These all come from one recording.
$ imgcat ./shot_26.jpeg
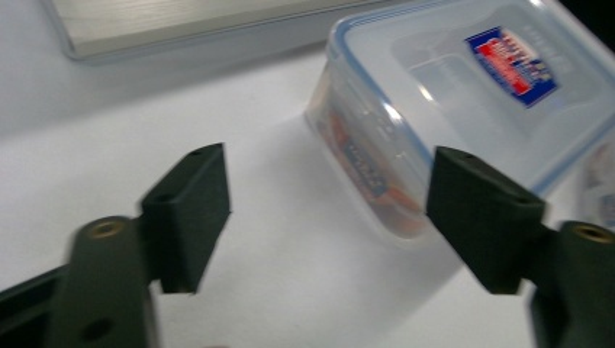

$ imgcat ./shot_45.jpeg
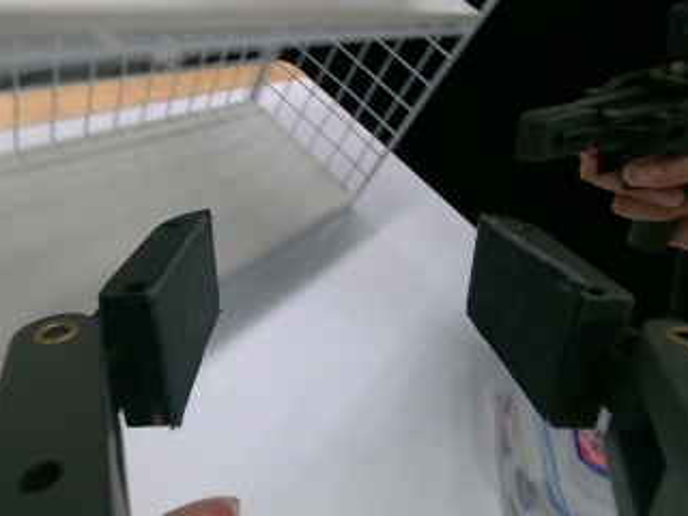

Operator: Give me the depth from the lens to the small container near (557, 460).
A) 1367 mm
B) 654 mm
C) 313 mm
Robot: C) 313 mm
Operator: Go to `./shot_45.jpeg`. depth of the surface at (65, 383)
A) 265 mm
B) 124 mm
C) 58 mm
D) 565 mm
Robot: C) 58 mm
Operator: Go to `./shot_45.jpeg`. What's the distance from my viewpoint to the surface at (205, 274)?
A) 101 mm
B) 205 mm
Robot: A) 101 mm
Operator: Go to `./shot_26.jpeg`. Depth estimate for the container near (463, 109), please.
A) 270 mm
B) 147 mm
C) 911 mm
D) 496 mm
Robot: B) 147 mm
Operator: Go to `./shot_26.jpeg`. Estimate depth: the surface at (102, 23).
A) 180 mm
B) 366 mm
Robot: A) 180 mm
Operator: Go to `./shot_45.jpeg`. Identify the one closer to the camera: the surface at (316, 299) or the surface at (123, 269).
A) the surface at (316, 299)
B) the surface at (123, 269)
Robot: B) the surface at (123, 269)
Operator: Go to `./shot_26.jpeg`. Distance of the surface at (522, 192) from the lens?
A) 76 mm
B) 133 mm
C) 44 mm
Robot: A) 76 mm
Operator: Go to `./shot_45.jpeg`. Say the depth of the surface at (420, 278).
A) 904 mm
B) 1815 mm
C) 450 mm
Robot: C) 450 mm
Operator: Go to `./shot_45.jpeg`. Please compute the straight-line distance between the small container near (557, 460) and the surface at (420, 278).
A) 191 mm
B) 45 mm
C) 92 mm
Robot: A) 191 mm
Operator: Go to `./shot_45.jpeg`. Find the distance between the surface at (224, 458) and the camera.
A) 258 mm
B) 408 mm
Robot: A) 258 mm
